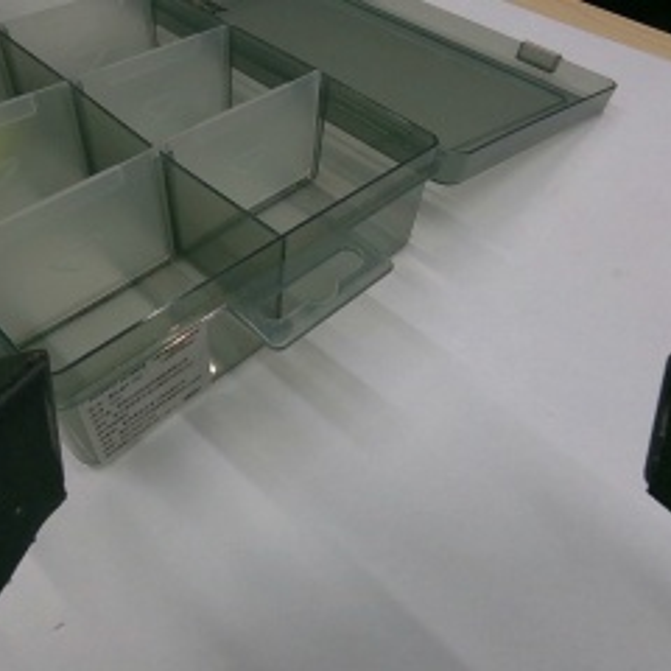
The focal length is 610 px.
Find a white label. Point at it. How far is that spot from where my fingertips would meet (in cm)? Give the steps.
Where the fingertips would meet: pixel (349, 370), depth ≈ 11.2 cm
White label: pixel (163, 384), depth ≈ 14.6 cm
Ahead = object depth − fingertip depth = 14.6 − 11.2 = 3.4 cm
Right of the fingertips ≈ -4.2 cm
Down from the fingertips ≈ 0.5 cm
Distance = √(ahead² + right² + down²) = √(3.4² + (-4.2)² + 0.5²) = 5.4 cm
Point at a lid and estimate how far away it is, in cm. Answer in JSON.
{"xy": [485, 88], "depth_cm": 28.3}
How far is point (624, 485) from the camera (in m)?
0.157
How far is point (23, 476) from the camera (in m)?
0.077
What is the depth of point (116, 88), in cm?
20.1
